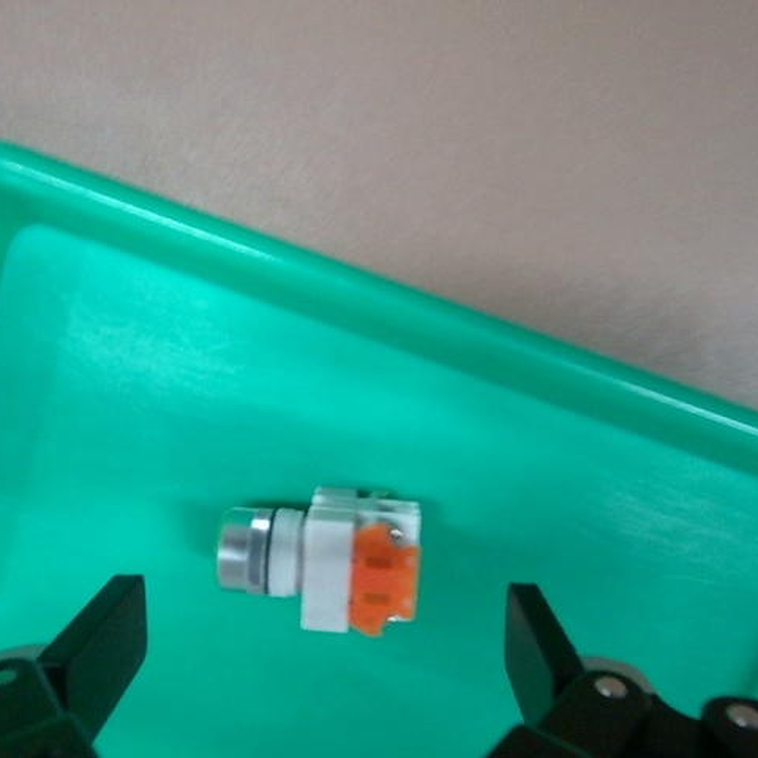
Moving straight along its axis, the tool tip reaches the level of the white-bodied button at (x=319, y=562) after 0.8 in.
